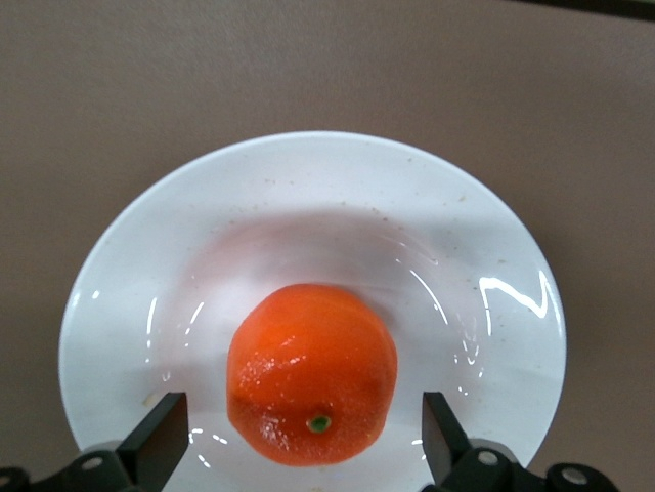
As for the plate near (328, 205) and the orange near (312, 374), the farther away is the plate.
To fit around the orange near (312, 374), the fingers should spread 69 mm.
